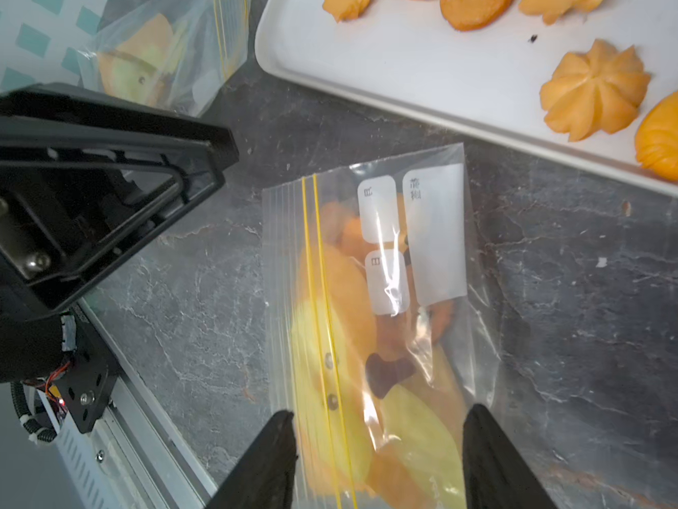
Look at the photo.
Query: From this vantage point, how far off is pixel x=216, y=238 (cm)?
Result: 29.7 centimeters.
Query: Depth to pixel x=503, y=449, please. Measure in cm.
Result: 7.6 centimeters.
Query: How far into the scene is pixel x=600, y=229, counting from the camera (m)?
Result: 0.147 meters.
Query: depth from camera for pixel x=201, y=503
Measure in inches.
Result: 10.7 inches.
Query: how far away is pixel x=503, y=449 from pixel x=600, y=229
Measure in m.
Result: 0.122 meters.
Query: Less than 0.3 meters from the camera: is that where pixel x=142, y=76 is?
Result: Nope.
